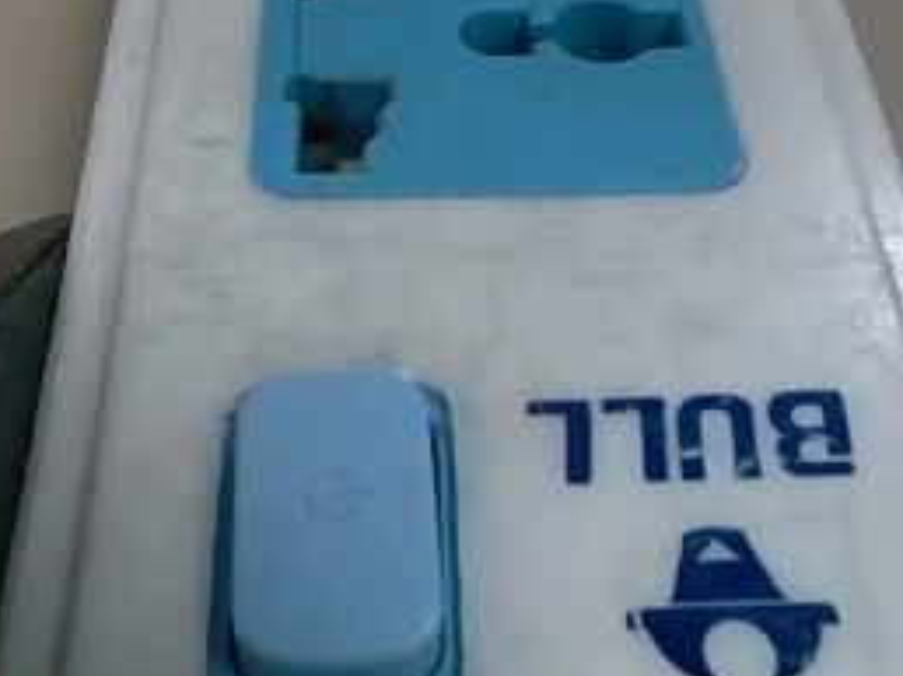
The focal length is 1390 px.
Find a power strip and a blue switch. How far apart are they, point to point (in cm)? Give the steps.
Power strip: pixel (530, 558), depth ≈ 7.2 cm
Blue switch: pixel (334, 541), depth ≈ 7.0 cm
Offset across the image ≈ 1.0 cm
Depth offset = 7.2 − 7.0 = 0.2 cm
Straight-line distance = √(offset across the image² + depth offset²) = √(1.0² + 0.2²) = 1.0 cm
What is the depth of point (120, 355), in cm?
8.1
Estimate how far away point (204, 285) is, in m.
0.084
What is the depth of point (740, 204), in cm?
8.8
